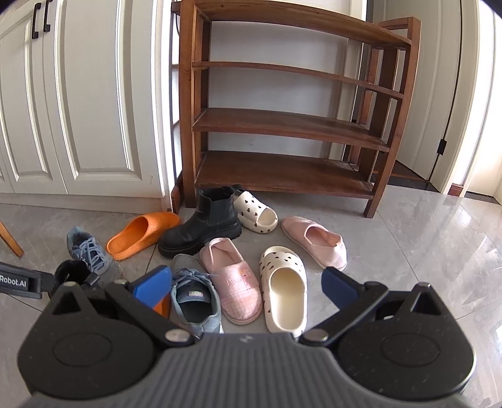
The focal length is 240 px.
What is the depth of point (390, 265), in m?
0.618
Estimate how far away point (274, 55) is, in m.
0.751
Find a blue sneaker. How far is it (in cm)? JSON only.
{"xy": [194, 295], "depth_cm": 41.7}
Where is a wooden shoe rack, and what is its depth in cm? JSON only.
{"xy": [282, 126], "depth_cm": 68.0}
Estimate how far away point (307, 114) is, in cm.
87.2
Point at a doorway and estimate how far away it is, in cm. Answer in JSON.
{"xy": [439, 110], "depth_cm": 100.4}
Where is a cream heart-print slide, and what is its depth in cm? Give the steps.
Location: (285, 289)
Edges: (262, 294), (307, 289)
Apparent size = sqrt((307 - 262)**2 + (294 - 289)**2) = 45 px
Actual size ~ 10.1 cm
Depth = focal length * actual size / apparent size = 240 * 10.1 / 45 = 53.9 cm
